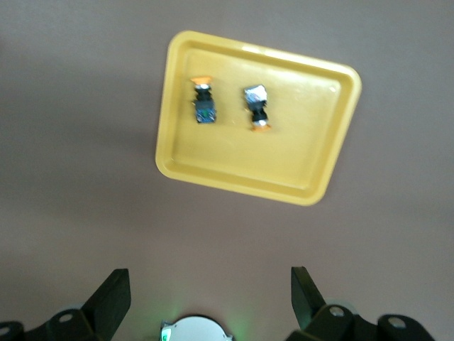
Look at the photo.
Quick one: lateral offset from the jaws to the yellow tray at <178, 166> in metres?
0.086 metres left
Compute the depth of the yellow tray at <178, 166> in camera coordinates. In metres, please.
roughly 0.550 metres
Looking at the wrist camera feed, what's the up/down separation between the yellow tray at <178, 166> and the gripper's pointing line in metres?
0.025 metres up
